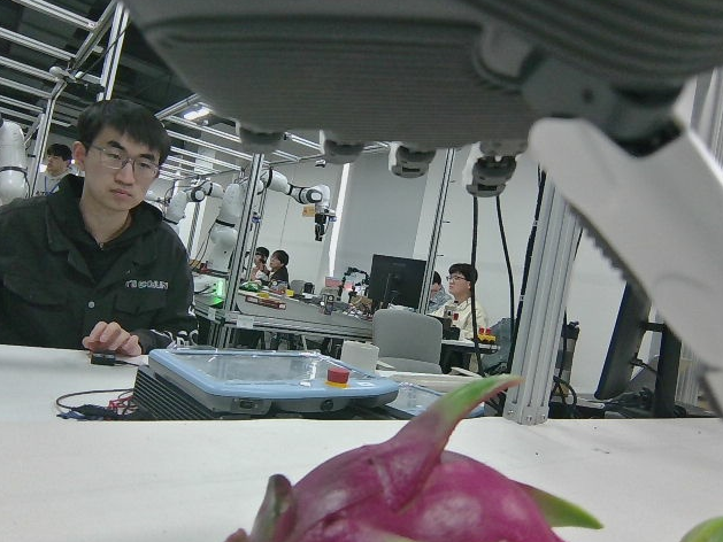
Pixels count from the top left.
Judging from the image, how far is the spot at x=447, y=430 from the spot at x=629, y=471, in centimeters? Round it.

About 53 cm.

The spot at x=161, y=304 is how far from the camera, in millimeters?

Close to 1234 mm.

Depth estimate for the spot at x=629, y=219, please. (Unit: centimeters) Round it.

About 8 cm.

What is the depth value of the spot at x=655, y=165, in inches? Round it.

The camera is 3 in from the spot at x=655, y=165.

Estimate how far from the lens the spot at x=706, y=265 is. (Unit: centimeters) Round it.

Looks like 8 cm.

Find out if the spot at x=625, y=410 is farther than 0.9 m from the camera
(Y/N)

Y

